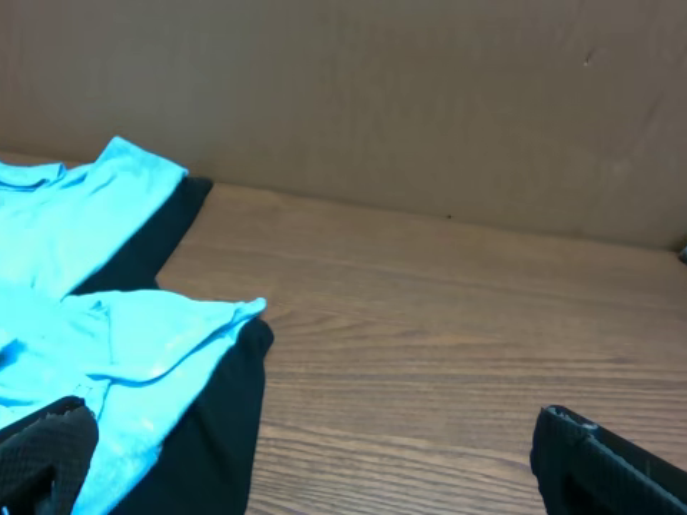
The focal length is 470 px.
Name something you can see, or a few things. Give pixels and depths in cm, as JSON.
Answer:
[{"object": "cardboard wall", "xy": [428, 100], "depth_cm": 54.0}]

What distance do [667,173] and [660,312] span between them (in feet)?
0.640

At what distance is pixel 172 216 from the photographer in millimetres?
489

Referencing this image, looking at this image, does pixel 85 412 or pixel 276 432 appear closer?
pixel 85 412

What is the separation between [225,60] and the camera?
51.4 cm

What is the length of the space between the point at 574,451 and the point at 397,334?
0.316 meters

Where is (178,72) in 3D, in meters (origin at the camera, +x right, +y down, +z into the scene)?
(-0.189, -0.212, 0.520)

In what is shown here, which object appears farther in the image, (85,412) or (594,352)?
(594,352)

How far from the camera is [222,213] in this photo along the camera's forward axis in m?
0.536

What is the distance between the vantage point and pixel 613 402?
37.2cm

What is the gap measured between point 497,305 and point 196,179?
382 mm

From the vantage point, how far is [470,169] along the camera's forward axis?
1.941 feet

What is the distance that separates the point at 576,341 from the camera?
1.435 ft

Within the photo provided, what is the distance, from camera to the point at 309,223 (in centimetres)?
55.2

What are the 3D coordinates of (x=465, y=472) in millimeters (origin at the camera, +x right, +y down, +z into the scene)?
(75, 134, 292)

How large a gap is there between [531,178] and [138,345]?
0.501m

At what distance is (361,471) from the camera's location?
27.8cm

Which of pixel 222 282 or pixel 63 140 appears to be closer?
pixel 222 282
